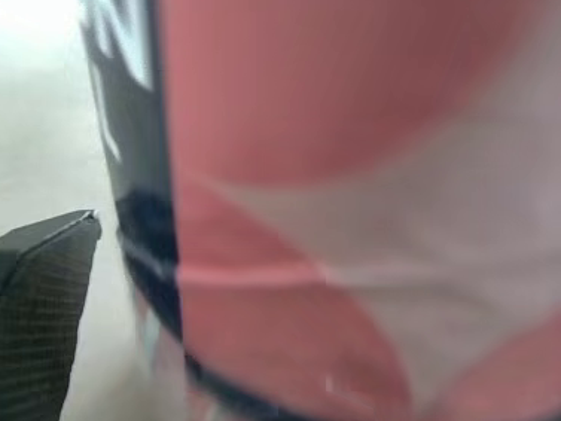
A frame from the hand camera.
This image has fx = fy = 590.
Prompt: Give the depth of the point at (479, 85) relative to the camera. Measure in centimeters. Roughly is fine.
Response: 4 centimeters.

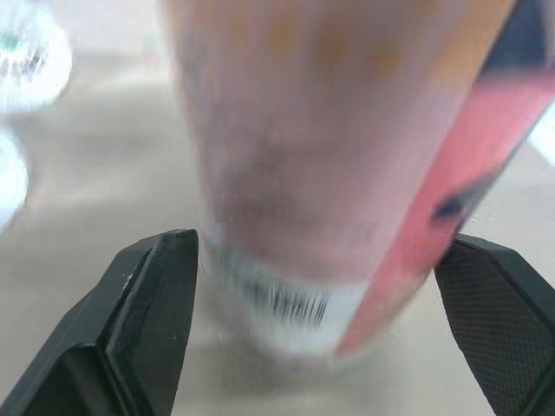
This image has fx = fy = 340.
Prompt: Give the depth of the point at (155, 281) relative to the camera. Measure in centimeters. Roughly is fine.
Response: 7 centimeters.

